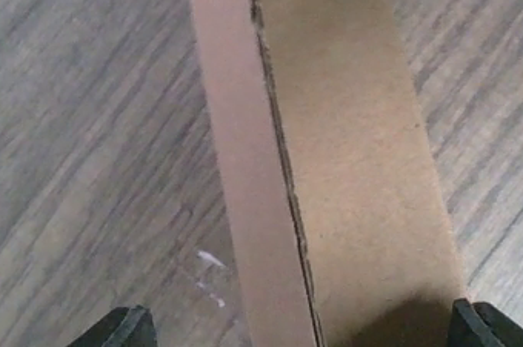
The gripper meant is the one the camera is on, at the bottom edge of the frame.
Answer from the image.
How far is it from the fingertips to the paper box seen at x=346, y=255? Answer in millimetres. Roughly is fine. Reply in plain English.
Distance from the fingertips to the paper box seen at x=346, y=255: 15 millimetres.

